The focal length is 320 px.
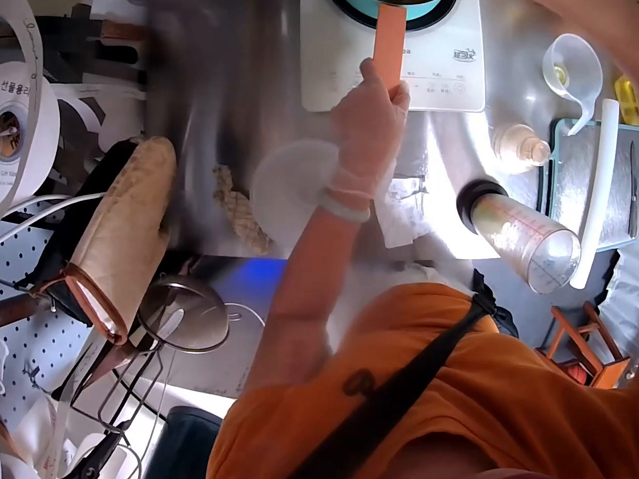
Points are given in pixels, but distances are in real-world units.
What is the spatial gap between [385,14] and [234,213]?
0.37m

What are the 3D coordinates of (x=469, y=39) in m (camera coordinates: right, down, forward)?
(0.220, -0.296, 0.359)

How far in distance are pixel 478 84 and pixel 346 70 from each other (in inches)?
7.87

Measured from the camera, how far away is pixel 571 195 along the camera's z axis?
17.96 inches

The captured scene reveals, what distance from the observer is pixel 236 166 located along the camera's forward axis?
2.558 feet

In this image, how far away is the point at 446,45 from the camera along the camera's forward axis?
0.37 meters

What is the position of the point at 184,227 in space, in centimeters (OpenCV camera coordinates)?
(-33.3, -2.2, 72.1)

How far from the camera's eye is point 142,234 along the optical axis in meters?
0.29

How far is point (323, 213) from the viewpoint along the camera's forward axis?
33.9cm

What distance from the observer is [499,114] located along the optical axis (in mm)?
443

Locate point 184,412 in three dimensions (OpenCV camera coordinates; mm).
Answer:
(-218, 277, 412)

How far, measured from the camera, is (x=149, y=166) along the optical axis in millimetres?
283

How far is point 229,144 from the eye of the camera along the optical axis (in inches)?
29.87

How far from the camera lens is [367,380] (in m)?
0.24
